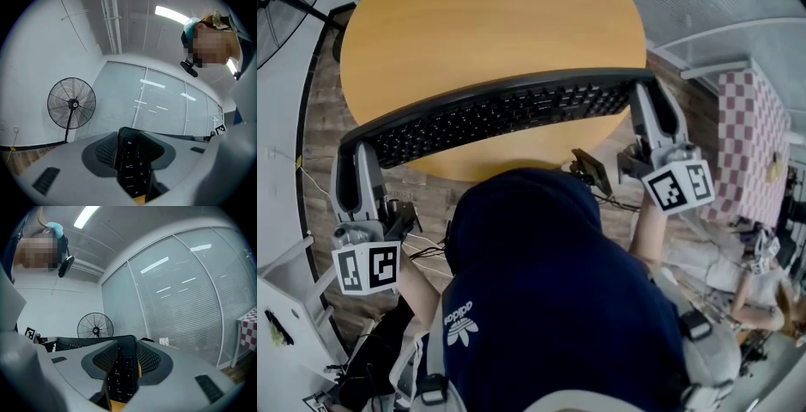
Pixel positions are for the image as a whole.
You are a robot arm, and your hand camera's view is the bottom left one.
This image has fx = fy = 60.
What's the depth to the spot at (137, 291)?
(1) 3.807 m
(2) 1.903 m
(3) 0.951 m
3
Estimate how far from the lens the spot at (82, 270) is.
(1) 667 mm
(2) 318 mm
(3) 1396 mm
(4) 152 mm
3
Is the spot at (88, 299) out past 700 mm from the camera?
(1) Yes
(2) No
1
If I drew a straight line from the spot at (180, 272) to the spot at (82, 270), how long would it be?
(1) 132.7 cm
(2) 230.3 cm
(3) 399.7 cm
2
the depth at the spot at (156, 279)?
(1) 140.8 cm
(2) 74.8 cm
2
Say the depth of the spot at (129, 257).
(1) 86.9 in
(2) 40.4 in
2
